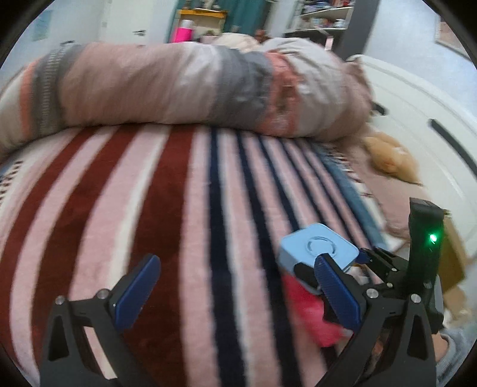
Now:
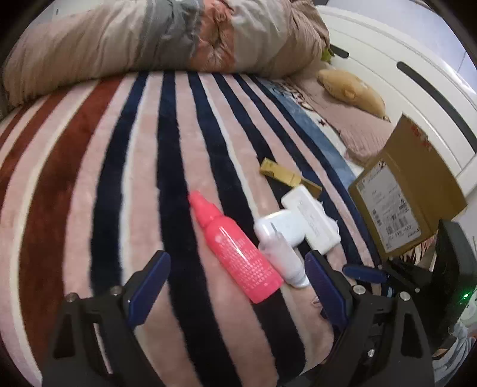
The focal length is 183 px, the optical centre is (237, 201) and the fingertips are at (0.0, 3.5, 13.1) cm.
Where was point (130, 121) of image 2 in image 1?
[221, 193]
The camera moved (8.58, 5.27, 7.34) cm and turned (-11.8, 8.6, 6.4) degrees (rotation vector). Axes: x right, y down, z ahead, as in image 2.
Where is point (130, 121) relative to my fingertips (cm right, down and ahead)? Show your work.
In image 1: (221, 193)
Lens distortion: too large to triangulate
Estimated depth ≈ 22.7 cm
Right of the camera ≈ -16.6 cm
Down from the camera ≈ -12.3 cm
From the fingertips = (right, down, depth) - fingertips = (-16.6, -12.3, 22.7) - (0.0, 3.5, 13.1) = (-16.6, -15.8, 9.6) cm
Would closing now pinch that exact spot? no
